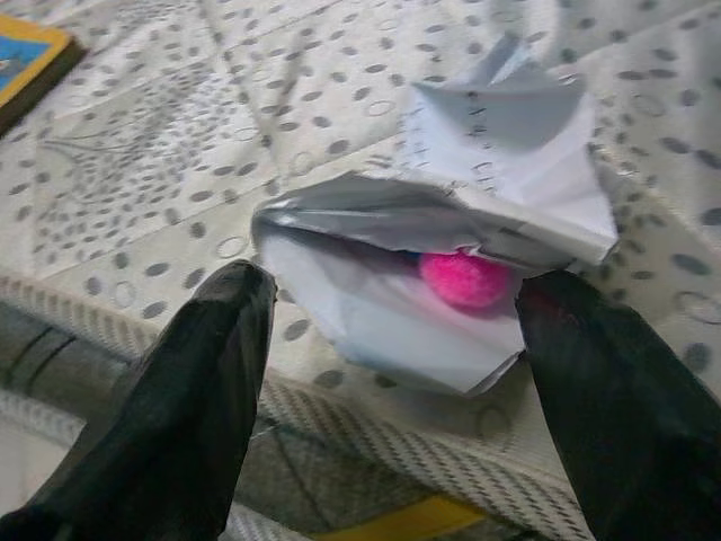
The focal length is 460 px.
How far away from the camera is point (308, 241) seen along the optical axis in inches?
4.29

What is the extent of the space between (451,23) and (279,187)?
4.35 inches

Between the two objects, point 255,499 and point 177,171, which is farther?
point 177,171

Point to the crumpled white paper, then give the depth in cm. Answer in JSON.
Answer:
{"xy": [451, 241], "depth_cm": 10.3}

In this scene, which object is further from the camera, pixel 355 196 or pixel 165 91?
pixel 165 91

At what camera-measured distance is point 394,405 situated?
11.3 cm

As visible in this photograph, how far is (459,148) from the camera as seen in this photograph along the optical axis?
126mm

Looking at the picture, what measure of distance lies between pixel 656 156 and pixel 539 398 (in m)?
0.090

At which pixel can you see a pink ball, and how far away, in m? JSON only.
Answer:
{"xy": [464, 278], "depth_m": 0.104}

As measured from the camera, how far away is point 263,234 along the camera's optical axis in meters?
0.109

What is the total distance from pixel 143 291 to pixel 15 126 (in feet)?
0.476

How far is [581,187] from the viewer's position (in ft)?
0.340

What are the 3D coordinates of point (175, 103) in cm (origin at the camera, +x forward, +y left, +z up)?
(20.9, 8.6, 7.6)

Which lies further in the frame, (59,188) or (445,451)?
(59,188)

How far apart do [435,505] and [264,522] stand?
68 mm

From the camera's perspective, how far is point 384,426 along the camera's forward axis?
0.108 metres

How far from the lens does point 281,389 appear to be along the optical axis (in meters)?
0.122

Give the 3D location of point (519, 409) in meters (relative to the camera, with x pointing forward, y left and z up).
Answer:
(0.105, -0.037, -0.033)

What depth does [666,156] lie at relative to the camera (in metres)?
0.141
